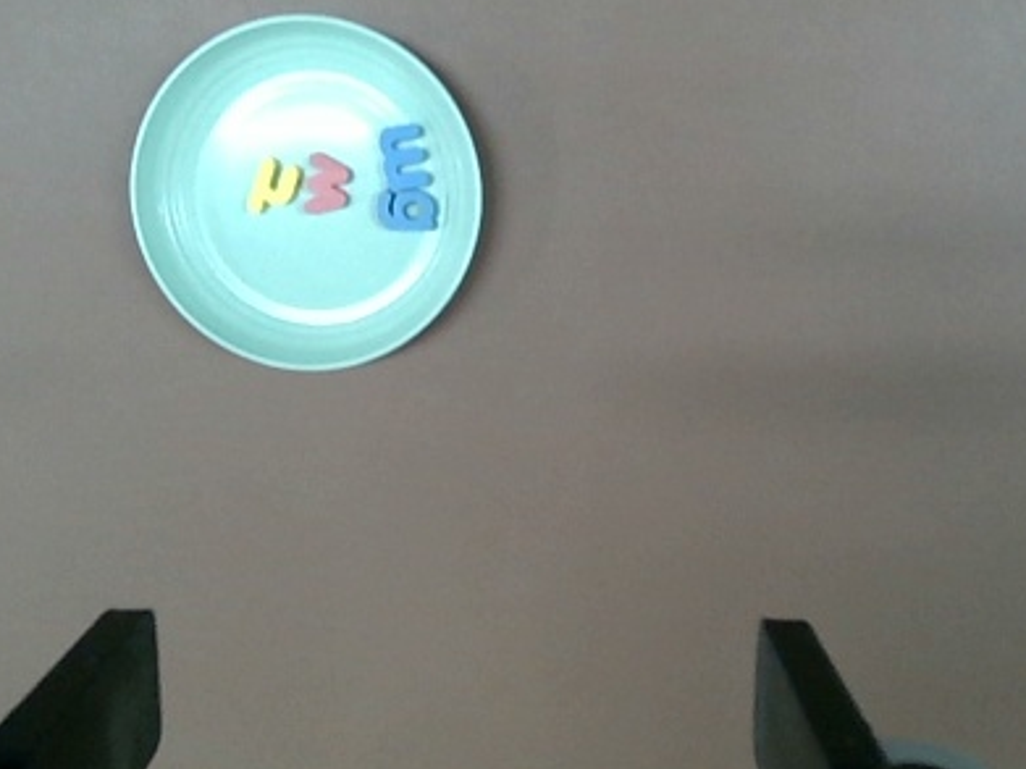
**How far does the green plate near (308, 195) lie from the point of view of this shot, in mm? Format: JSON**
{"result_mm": 592}

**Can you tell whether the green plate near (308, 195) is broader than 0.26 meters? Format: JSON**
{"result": false}

